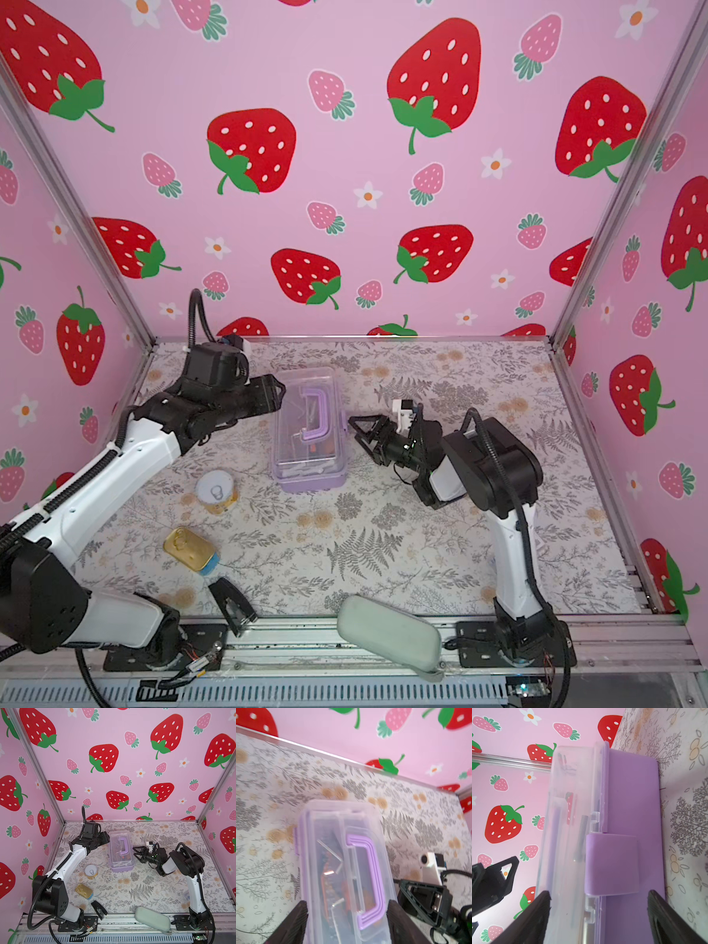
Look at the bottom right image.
The spot at (654, 856) — depth?
A. 3 inches
B. 2 inches
C. 1 inch
D. 5 inches
D
What's the distance from my viewpoint to the spot at (478, 810)?
A. 27 inches
B. 69 inches
C. 109 inches
D. 43 inches
A
Measure the straight-line distance from the lilac latch at pixel (612, 862) to the spot at (478, 810).
A. 22 inches
B. 69 inches
C. 47 inches
D. 32 inches
D
The spot at (591, 813) or the spot at (676, 927), which one's closer?
A. the spot at (676, 927)
B. the spot at (591, 813)
A
Roughly how far is the spot at (654, 856) from the spot at (650, 893) in the actual scene?
A. 4 inches
B. 2 inches
C. 8 inches
D. 1 inch
B
What's the distance from my viewpoint to the lilac latch at pixel (612, 862)?
A. 7 inches
B. 5 inches
B
What's farther from the viewpoint: the spot at (705, 893) or the spot at (477, 853)?
A. the spot at (477, 853)
B. the spot at (705, 893)
A
In three-dimensional space, how far apart are the spot at (477, 853) and the spot at (705, 893)?
A. 34 inches
B. 64 inches
C. 119 inches
D. 223 inches
A
